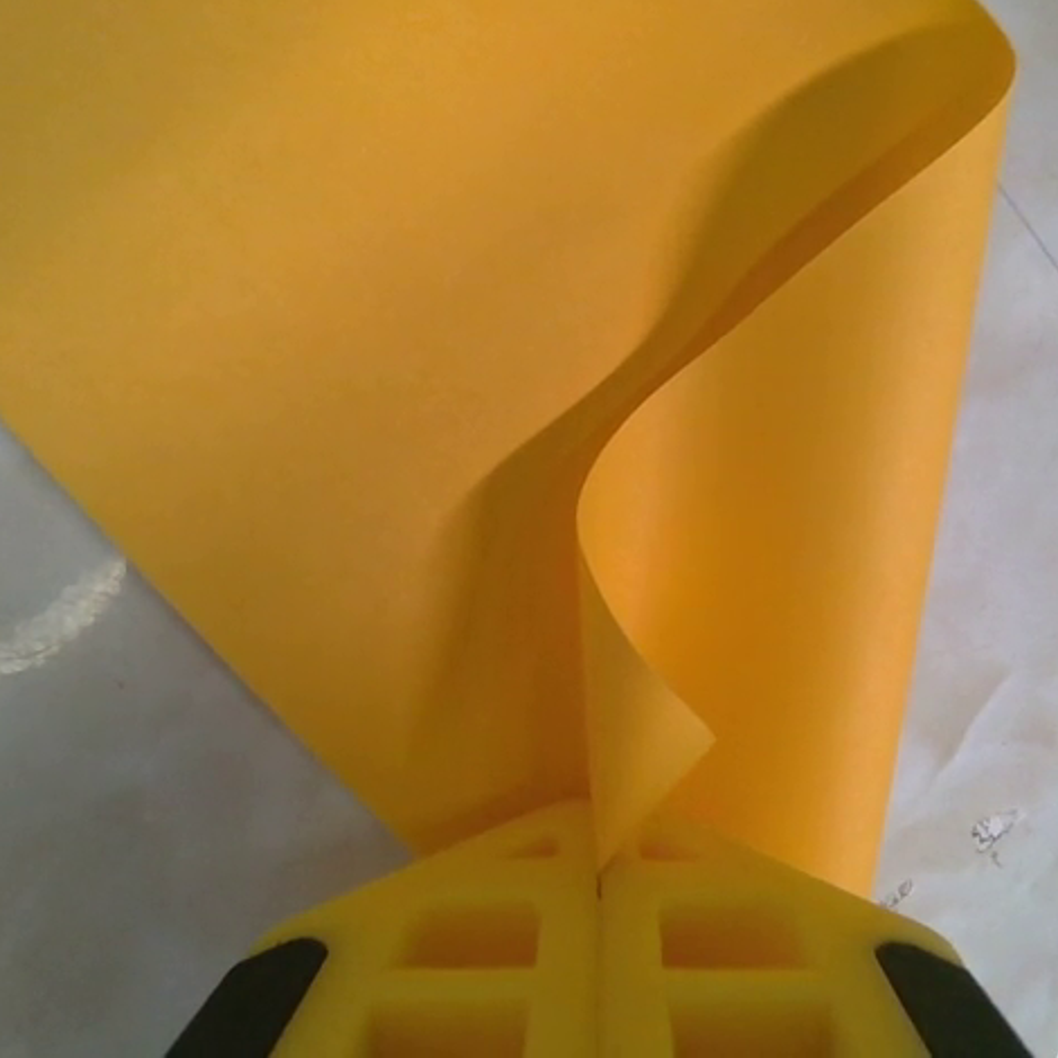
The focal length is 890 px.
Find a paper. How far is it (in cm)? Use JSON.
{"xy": [487, 338], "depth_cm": 8.3}
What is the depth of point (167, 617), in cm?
7.9
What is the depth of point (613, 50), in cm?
8.3
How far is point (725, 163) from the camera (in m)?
0.088
